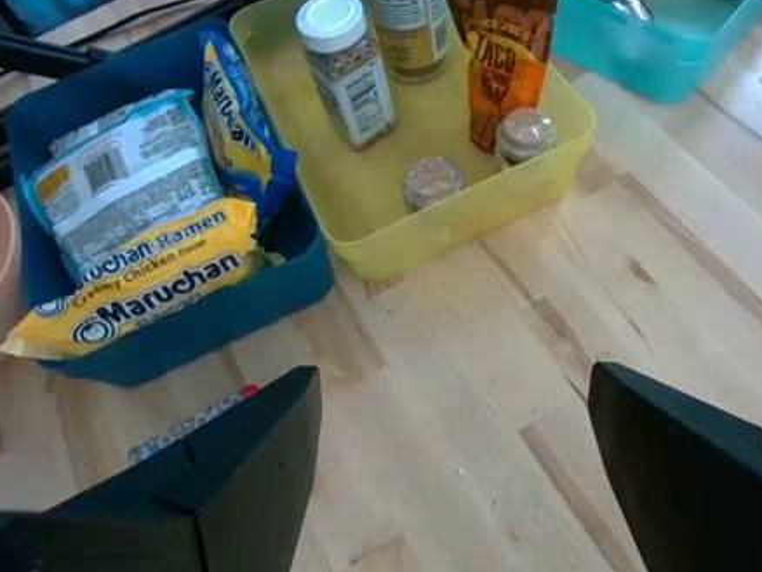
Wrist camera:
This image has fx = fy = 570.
In the camera's view, which way would the brown packet at pixel (505, 16) need to slide to line up with the white-capped jar at pixel (341, 51): right or left?
1. left 2. right
1
Nudge the brown packet at pixel (505, 16) a little leftward in the picture: are the white-capped jar at pixel (341, 51) and the brown packet at pixel (505, 16) then closer together or further apart?
1. further apart 2. closer together
2
The teal bin at pixel (658, 56) would fall on which page of a book spread, left or right, if the image is printed mirrored?
1. left 2. right
1
